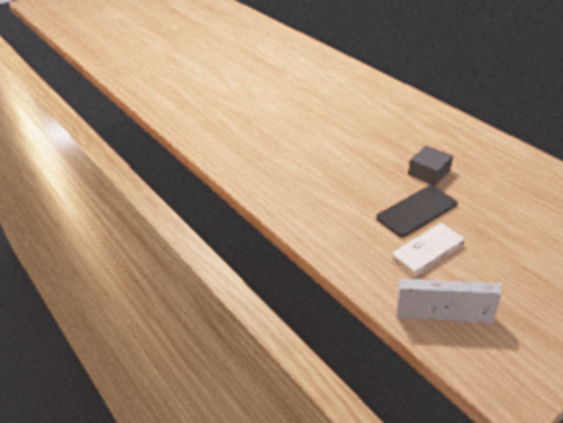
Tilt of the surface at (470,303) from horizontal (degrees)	90 deg
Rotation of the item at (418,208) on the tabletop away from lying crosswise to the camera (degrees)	35 deg
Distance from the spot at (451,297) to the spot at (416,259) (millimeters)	122 millimetres
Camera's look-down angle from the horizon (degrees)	40 deg
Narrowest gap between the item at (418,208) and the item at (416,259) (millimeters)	23 millimetres
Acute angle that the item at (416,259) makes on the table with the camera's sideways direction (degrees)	36 deg
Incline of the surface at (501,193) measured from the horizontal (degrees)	0 deg
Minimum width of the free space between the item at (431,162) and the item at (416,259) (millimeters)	122 millimetres
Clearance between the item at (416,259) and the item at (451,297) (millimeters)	64 millimetres
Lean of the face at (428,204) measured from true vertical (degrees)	89 deg
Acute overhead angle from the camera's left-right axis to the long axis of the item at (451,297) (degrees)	7 deg
